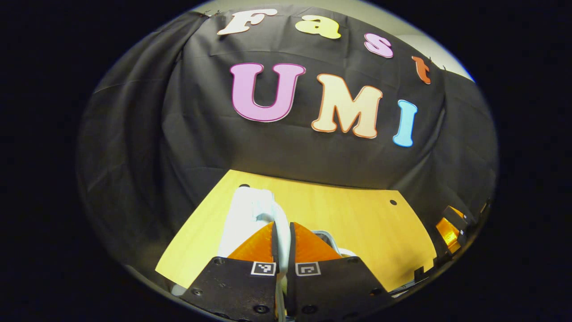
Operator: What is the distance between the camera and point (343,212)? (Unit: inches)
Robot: It's about 22.8 in away.
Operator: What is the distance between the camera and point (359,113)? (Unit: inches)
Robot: It's about 21.5 in away.
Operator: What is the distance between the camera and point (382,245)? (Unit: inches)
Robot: It's about 15.0 in away.
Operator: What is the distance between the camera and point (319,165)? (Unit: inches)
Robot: It's about 27.7 in away.
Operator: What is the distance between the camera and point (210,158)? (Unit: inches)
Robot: It's about 29.7 in away.
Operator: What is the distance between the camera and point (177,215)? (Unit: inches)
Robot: It's about 28.5 in away.
